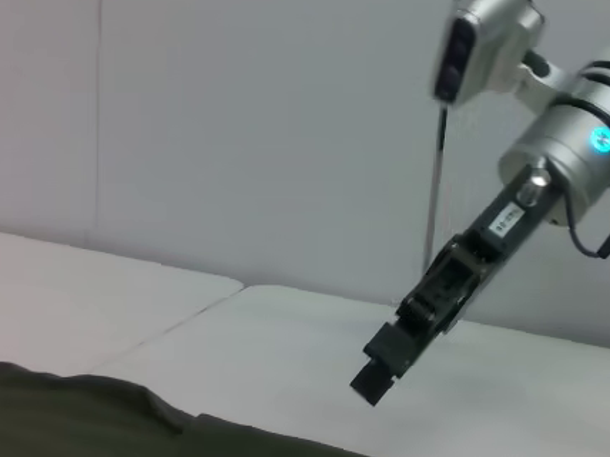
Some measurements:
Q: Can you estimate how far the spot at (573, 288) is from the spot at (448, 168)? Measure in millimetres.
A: ~158 millimetres.
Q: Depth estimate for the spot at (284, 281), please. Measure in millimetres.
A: ~899 millimetres.
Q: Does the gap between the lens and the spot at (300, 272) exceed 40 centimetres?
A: Yep.
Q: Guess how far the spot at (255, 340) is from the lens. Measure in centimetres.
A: ~73.1 centimetres.
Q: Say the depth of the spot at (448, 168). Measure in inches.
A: ~31.9 inches.
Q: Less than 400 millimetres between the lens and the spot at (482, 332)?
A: Nope.
